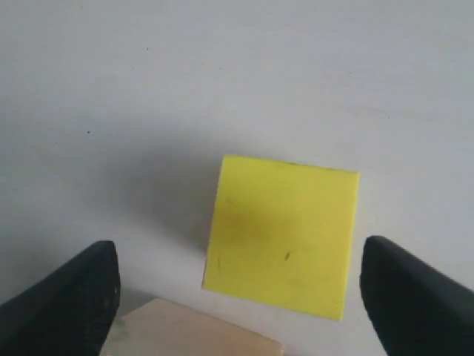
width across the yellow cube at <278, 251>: 5.9 cm.
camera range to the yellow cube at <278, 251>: 15.4 cm.
